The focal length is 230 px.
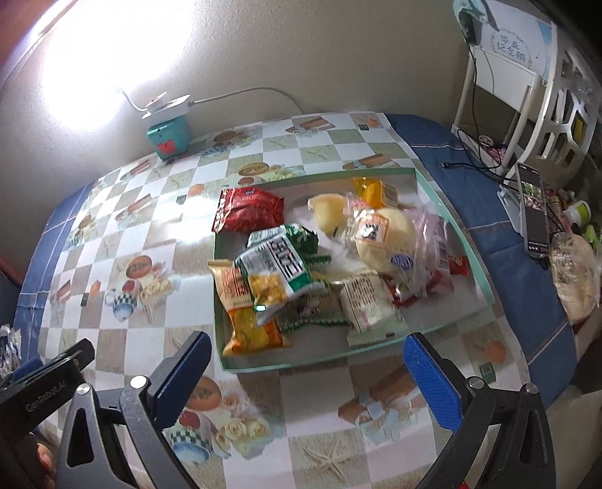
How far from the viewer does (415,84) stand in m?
0.412

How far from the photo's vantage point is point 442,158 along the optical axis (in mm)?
379

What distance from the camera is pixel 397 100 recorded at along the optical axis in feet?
1.497

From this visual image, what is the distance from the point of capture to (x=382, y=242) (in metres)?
0.181

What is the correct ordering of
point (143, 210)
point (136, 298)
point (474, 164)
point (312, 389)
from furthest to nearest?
point (474, 164) > point (143, 210) > point (136, 298) > point (312, 389)

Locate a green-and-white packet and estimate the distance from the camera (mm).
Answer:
(280, 269), 197 mm

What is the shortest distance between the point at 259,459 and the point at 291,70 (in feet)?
2.127

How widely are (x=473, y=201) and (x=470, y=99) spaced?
1.281ft

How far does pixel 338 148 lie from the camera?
390 millimetres

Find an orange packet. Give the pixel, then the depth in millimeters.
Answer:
[248,324], 196 millimeters

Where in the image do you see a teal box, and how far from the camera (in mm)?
(167,137), 382 mm

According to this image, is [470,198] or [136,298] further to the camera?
[470,198]

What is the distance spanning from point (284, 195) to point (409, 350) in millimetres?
272

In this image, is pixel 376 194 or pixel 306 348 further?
pixel 376 194

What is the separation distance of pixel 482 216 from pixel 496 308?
0.166m

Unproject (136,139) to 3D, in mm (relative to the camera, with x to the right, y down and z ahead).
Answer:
(-436, -325, 412)

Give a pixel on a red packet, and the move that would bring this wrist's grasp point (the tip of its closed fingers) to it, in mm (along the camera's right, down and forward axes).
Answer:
[248, 211], offset (-68, -100, 135)

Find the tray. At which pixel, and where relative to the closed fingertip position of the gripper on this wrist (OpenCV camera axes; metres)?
(475, 269), offset (0.206, -0.031, 0.096)

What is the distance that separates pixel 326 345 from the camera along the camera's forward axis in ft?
0.708

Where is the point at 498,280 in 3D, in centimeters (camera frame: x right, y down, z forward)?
(27.0, 2.1, 23.9)

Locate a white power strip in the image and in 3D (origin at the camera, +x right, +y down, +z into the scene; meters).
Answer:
(166, 107), at (-0.286, -0.324, 0.330)

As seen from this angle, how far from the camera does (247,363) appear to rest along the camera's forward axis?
205mm

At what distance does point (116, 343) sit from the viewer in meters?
0.219
